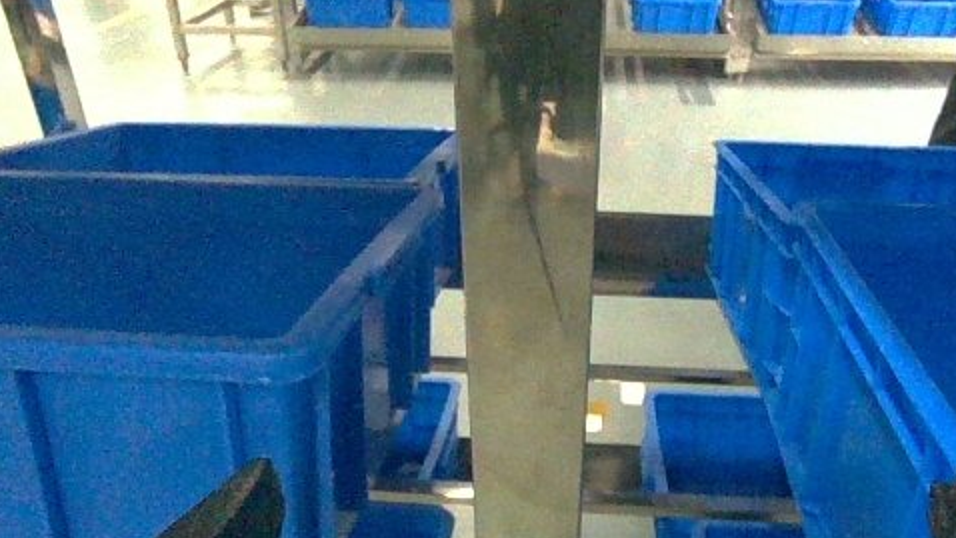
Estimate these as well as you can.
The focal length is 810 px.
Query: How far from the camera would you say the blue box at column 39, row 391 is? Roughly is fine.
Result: 38 centimetres
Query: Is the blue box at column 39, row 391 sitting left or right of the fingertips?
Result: Left
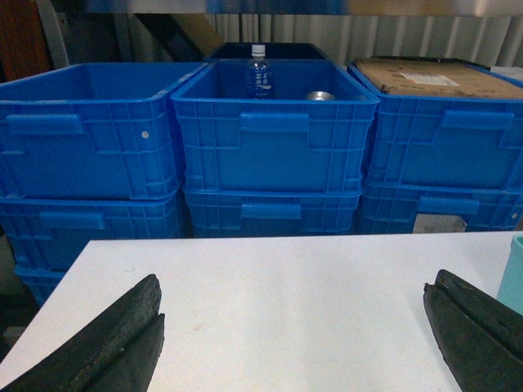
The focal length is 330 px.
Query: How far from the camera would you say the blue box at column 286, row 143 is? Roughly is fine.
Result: 52 centimetres
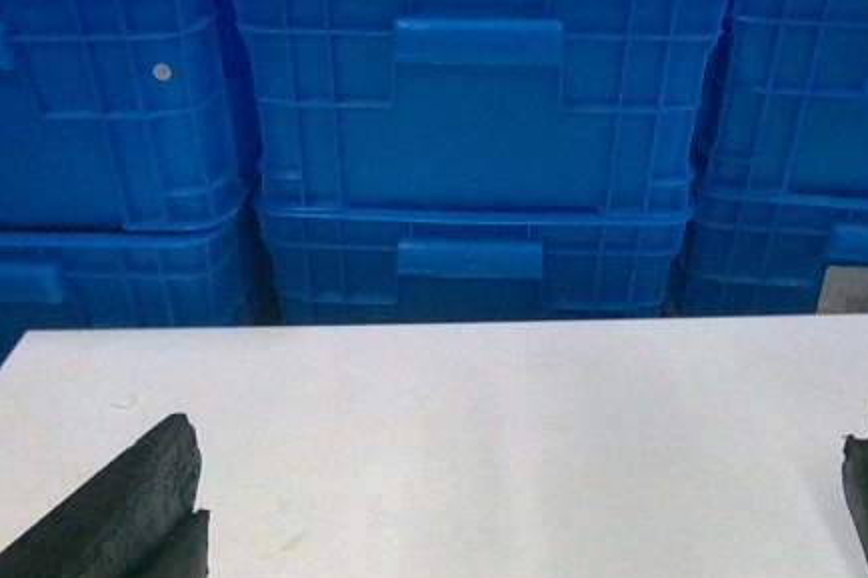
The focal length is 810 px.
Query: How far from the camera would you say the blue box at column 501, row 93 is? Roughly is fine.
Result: 52 centimetres
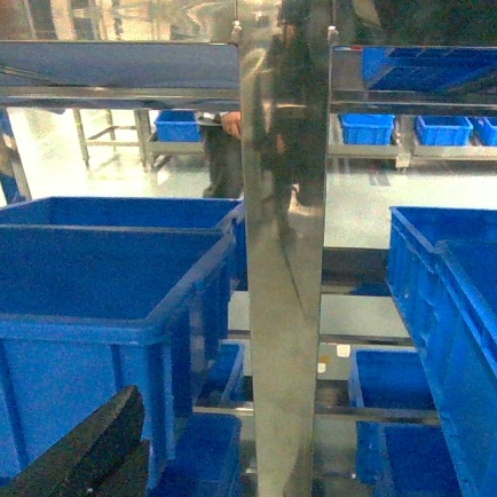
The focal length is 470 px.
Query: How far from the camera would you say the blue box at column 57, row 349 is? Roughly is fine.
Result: 37 centimetres
